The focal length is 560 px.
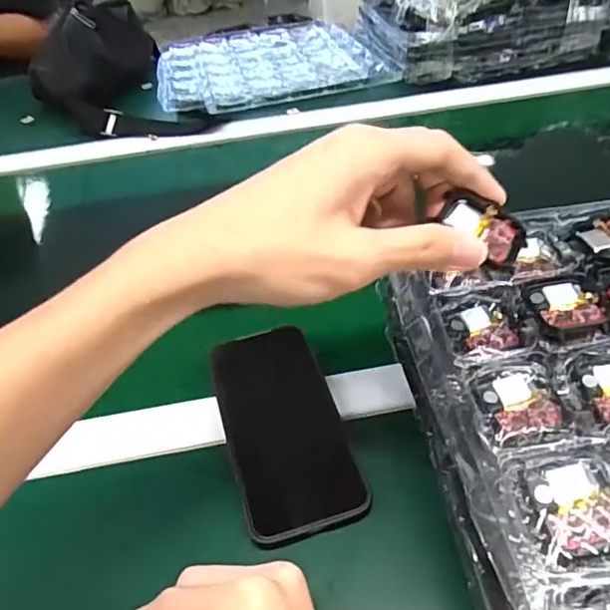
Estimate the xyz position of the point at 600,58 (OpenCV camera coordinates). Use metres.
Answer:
(0.419, -0.350, 0.798)

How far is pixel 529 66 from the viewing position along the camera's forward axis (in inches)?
31.27

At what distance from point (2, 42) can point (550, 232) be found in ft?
3.145

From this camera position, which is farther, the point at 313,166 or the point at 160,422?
the point at 160,422

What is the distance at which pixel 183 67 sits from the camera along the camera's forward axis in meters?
0.826

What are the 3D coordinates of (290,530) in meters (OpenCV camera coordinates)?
(-0.009, 0.136, 0.339)

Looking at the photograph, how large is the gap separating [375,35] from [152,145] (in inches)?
15.14

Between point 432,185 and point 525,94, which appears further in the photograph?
point 525,94

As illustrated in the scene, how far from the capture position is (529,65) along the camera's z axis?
79.3 centimetres

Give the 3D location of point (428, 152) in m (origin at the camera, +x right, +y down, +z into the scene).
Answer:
(0.058, -0.071, 0.265)

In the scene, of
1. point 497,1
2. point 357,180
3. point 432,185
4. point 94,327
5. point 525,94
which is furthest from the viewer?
point 525,94

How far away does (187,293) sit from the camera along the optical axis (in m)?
0.233

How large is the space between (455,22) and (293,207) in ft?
2.027

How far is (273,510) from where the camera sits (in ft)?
1.134

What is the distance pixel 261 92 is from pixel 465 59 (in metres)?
0.284

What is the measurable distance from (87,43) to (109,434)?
0.611 metres

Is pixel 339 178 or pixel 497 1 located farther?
pixel 497 1

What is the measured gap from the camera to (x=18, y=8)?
103.0 centimetres

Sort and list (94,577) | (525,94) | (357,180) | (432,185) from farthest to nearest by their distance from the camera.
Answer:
(525,94), (94,577), (432,185), (357,180)

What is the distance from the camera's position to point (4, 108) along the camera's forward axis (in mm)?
822

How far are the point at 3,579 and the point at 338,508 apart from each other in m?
0.209

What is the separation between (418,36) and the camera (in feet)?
2.407

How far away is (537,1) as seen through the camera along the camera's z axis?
72.7 cm
